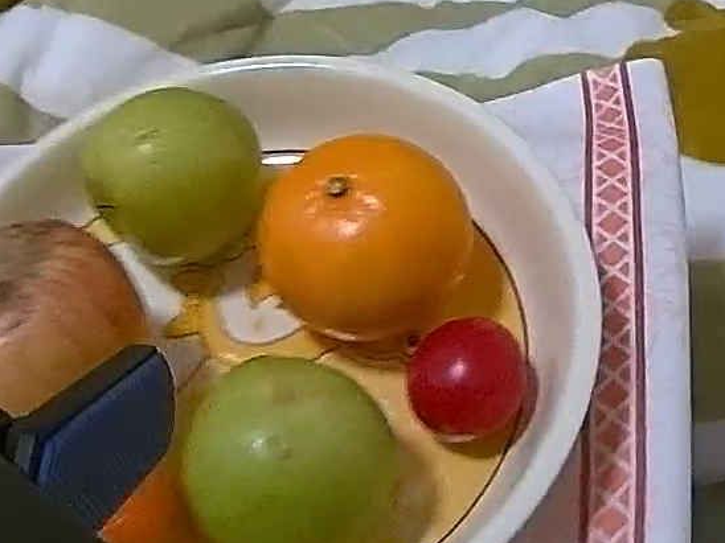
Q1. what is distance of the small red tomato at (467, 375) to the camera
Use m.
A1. approx. 0.239 m

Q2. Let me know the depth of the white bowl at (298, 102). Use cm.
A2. approx. 32.3 cm

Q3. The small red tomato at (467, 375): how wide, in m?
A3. approx. 0.030 m

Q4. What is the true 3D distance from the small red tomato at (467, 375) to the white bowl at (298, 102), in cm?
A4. approx. 12.2 cm

